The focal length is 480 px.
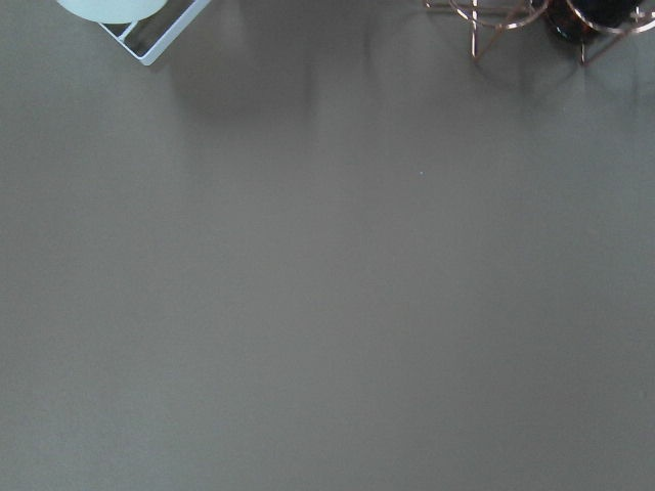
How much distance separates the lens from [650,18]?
38.5 cm

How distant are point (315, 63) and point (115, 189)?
193 mm

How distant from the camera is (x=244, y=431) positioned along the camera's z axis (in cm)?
38.7

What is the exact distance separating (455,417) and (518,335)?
84 mm

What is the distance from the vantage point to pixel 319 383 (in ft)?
1.269

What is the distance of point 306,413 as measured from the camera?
0.387m

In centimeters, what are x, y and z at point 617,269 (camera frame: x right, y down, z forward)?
(23.6, 1.7, 38.6)

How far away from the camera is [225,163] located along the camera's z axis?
388 mm

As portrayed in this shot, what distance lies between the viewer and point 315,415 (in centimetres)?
38.7

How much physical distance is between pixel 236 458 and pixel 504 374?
0.227m

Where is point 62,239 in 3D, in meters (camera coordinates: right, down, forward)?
(-0.216, -0.007, 0.388)

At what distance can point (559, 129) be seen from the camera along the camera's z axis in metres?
0.387

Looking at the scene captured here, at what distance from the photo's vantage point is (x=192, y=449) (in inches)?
15.23

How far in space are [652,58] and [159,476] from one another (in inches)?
20.79

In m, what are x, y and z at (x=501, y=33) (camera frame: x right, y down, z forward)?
(0.142, -0.176, 0.388)

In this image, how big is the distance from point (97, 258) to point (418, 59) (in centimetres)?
30.7

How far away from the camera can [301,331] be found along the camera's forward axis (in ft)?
1.270

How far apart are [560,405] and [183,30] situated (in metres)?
0.433
